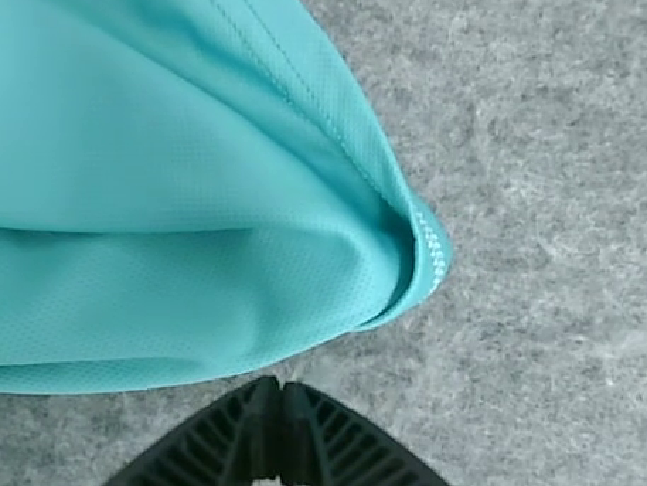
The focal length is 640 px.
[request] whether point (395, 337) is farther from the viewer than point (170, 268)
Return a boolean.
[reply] True
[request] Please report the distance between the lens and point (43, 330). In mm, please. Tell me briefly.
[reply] That's 146 mm.
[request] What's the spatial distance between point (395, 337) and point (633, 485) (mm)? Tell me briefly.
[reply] It comes to 75 mm.
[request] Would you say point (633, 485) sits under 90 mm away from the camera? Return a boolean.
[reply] False
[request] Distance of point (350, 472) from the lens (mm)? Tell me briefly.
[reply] I'd say 98 mm.
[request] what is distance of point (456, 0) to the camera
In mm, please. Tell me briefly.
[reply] The camera is 180 mm from point (456, 0).
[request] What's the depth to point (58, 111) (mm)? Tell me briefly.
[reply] 154 mm or so.
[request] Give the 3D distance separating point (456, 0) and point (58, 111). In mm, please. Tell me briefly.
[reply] Approximately 108 mm.
